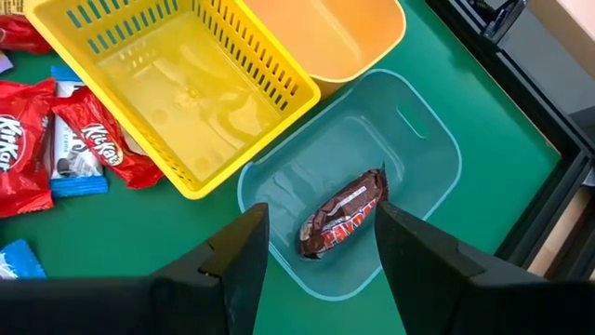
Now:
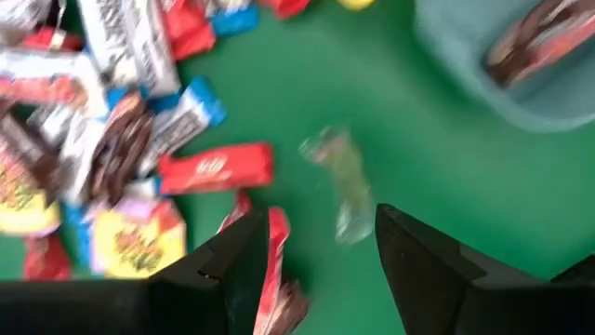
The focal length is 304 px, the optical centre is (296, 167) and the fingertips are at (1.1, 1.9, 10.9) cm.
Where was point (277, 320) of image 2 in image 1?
out of view
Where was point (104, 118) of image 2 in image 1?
out of view
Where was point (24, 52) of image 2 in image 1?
out of view
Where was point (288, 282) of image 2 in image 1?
out of view
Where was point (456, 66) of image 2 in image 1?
[272, 250]
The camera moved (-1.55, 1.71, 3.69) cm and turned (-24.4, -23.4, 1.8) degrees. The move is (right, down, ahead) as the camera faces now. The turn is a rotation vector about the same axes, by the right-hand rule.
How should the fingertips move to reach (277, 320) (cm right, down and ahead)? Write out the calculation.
Same point in image 1: out of view, so can't triangulate
Depth ≈ 21.9 cm
Right of the camera = (x − centre x) × depth / focal length = (277 − 296) × 21.9 / 304 = -1.4 cm
Down from the camera = (y − centre y) × depth / focal length = (320 − 167) × 21.9 / 304 = 11.0 cm
From the fingertips = (right, down, depth) − fingertips = (-1.4, 11.0, 21.9) − (1.1, 1.9, 10.9) = (-2.5, 9.1, 11.0) cm
Would closing now pinch that exact spot? no
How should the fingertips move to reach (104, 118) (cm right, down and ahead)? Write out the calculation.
Same point in image 1: out of view, so can't triangulate
Depth ≈ 21.1 cm
Right of the camera ≈ -13.5 cm
Down from the camera ≈ -3.4 cm
From the fingertips = (right, down, depth) − fingertips = (-13.5, -3.4, 21.1) − (1.1, 1.9, 10.9) = (-14.6, -5.3, 10.2) cm
Would closing now pinch that exact spot? no
